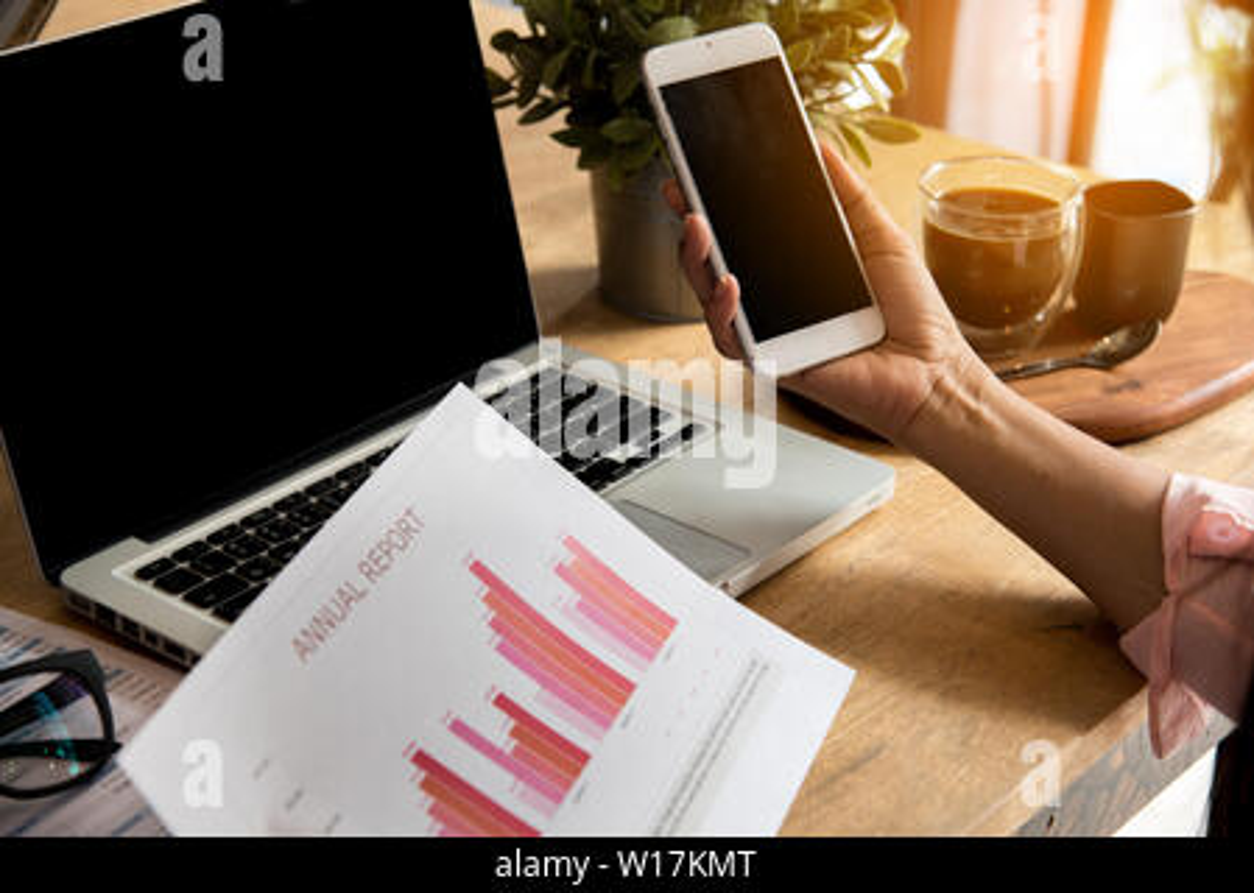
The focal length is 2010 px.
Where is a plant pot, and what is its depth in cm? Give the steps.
Pixel: (640, 249)
Opposite edges: (601, 171), (663, 319)
Size in the image = sqrt((663 - 601)^2 + (319 - 171)^2) = 160 px
Actual size ≈ 8.0 cm
Distance = focal length * actual size / size in the image = 2010 * 8.0 / 160 = 100.5 cm
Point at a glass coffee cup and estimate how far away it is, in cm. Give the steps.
Pixel: (1001, 246)
Opposite edges: (990, 157), (1015, 353)
Size in the image = sqrt((1015 - 990)^2 + (353 - 157)^2) = 198 px
Actual size ≈ 9.4 cm
Distance = focal length * actual size / size in the image = 2010 * 9.4 / 198 = 95.4 cm
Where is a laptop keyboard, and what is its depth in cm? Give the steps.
Pixel: (532, 408)
Opposite edges: (146, 581), (699, 425)
Size in the image = sqrt((699 - 146)^2 + (581 - 425)^2) = 575 px
Actual size ≈ 24.7 cm
Distance = focal length * actual size / size in the image = 2010 * 24.7 / 575 = 86.3 cm
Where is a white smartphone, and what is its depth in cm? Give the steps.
Pixel: (763, 196)
Opposite edges: (699, 37), (828, 358)
Size in the image = sqrt((828 - 699)^2 + (358 - 37)^2) = 346 px
Actual size ≈ 15.2 cm
Distance = focal length * actual size / size in the image = 2010 * 15.2 / 346 = 88.3 cm
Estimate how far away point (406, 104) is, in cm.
89.0
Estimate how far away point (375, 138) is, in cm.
88.2
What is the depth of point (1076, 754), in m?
0.739
